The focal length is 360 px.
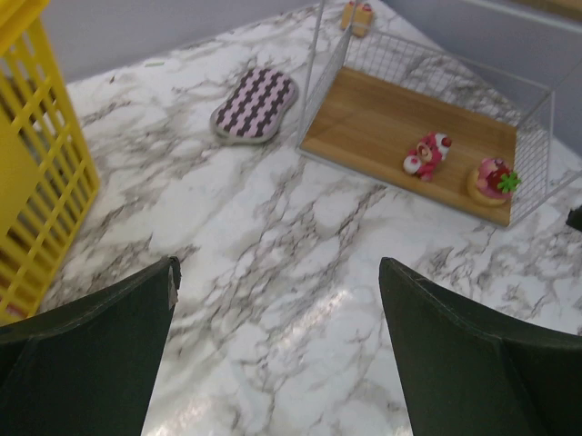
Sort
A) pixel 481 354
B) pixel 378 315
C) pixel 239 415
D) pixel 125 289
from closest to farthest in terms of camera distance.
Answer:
pixel 481 354, pixel 125 289, pixel 239 415, pixel 378 315

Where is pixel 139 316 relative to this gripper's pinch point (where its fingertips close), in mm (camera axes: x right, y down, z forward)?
(-42, 11, -37)

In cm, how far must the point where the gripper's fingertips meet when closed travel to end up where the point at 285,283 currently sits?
25.4

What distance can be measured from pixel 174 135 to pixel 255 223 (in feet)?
0.575

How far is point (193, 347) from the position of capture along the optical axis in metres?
0.356

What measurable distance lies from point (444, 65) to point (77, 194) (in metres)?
0.605

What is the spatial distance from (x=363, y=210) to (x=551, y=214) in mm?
269

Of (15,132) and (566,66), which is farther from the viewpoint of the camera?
(566,66)

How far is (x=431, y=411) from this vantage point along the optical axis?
9.5 centimetres

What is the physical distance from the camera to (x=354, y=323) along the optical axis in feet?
1.263

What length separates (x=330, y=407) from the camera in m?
0.343

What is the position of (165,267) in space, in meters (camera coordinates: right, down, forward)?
(-0.049, 0.017, 0.136)

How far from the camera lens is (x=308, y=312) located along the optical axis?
0.386 m

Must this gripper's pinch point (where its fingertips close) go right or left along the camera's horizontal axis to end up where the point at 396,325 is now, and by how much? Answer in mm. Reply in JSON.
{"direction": "right", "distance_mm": 43}

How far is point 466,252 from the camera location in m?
0.442

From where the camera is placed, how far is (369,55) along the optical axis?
24.09 inches

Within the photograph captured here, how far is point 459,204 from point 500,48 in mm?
344

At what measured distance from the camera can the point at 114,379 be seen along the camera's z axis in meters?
0.097

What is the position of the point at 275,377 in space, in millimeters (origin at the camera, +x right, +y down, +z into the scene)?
(-17, 153, 350)

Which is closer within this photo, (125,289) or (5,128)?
(125,289)

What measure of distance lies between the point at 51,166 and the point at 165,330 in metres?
0.259

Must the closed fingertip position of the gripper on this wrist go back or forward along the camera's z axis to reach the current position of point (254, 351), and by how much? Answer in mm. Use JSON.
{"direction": "forward", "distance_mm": 211}

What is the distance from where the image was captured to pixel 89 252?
0.391 meters

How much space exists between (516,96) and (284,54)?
0.408m

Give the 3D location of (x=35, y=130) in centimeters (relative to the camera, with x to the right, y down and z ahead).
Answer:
(-20.9, -7.5, 28.6)

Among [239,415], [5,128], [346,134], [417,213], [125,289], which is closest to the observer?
[125,289]

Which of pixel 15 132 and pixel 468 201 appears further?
pixel 468 201
